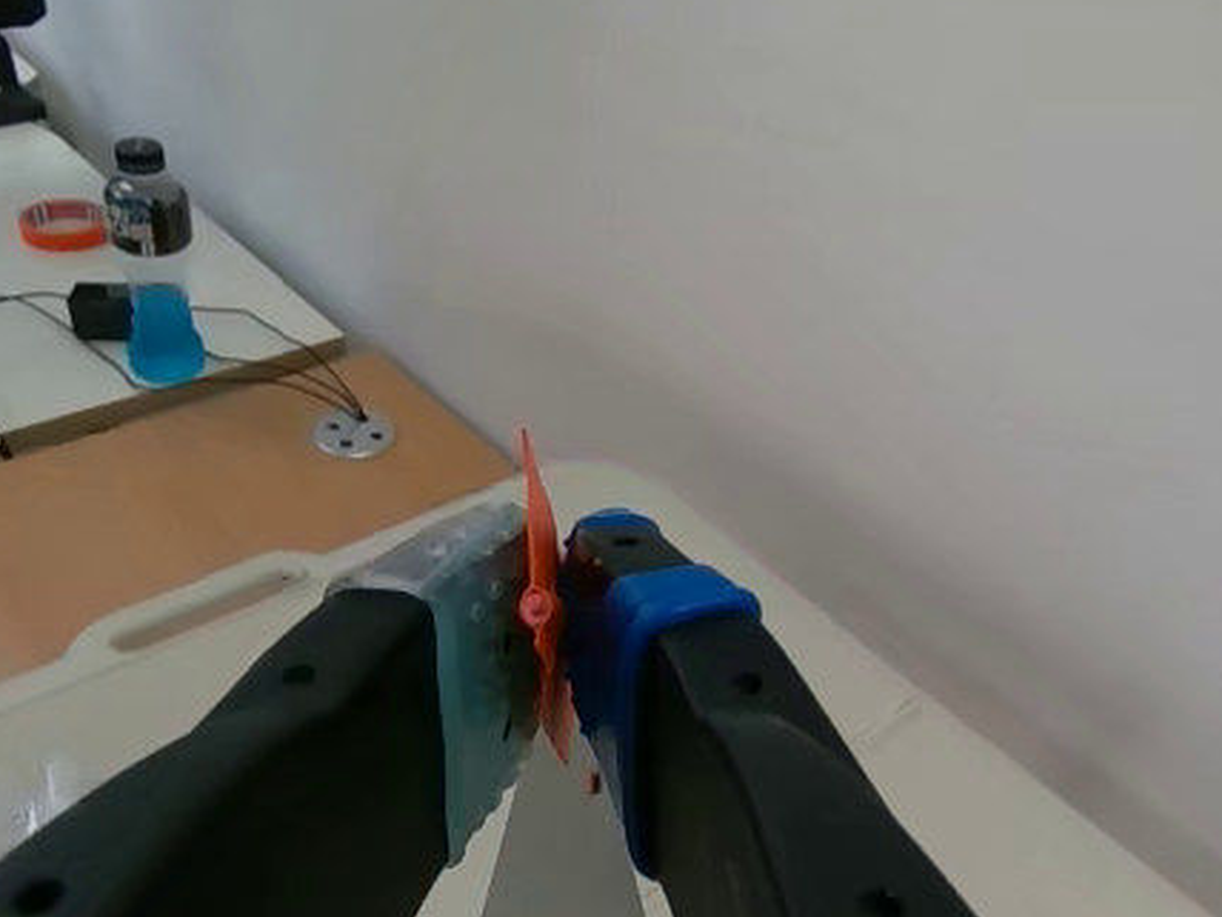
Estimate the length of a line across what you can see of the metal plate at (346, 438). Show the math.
True size: about 7.4 cm
Edges: (315, 434), (395, 434)
Apparent size = 395 - 315 = 80 px
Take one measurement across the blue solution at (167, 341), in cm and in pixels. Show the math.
True size: about 9.3 cm
Edges: (167, 284), (167, 384)
Apparent size = 384 - 284 = 100 px
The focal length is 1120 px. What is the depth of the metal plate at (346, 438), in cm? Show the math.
Depth = focal length * true size / apparent size = 1120 * 7.4 / 80 = 103.6 cm
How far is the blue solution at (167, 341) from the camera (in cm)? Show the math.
Depth = focal length * true size / apparent size = 1120 * 9.3 / 100 = 104.2 cm
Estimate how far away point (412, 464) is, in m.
1.03
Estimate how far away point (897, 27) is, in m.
0.62
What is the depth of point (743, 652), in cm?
9.6
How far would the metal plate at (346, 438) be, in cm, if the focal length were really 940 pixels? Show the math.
Depth = focal length * true size / apparent size = 940 * 7.4 / 80 = 87.0 cm
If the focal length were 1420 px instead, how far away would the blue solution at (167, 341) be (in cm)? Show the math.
Depth = focal length * true size / apparent size = 1420 * 9.3 / 100 = 132.1 cm
